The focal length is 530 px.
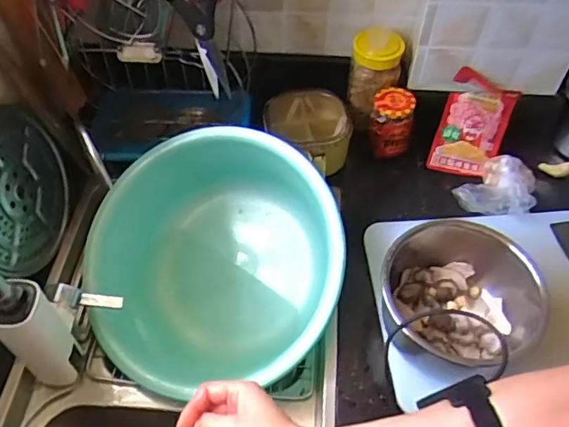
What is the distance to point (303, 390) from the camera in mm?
724

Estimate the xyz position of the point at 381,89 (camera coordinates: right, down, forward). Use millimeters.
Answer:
(163, -209, 888)

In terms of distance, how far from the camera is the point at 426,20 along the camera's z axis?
78.5 centimetres

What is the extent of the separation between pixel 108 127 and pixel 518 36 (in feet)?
2.240

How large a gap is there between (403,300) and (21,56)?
0.628 m

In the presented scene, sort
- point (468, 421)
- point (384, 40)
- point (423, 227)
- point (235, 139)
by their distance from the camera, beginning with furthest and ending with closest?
point (384, 40), point (235, 139), point (423, 227), point (468, 421)

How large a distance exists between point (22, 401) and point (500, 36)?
85.5 centimetres

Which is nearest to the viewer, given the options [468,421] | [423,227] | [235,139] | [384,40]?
[468,421]

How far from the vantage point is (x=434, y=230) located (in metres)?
0.708

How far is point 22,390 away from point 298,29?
0.708 meters

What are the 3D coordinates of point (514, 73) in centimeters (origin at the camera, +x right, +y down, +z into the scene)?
(36.7, -22.3, 84.2)

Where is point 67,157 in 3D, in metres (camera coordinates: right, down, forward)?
(-0.347, -0.090, 0.846)

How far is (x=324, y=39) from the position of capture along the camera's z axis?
94.6 cm

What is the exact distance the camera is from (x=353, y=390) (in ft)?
2.231

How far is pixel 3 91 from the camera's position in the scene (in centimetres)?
71.3

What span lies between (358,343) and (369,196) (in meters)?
0.275

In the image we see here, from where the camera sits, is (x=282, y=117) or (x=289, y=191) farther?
(x=282, y=117)

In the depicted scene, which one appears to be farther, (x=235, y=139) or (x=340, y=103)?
(x=340, y=103)

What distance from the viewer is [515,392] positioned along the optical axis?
1.461ft

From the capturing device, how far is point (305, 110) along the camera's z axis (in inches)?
36.31

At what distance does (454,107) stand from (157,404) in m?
0.655

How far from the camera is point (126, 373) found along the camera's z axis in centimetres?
72.6

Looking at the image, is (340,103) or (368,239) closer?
(368,239)
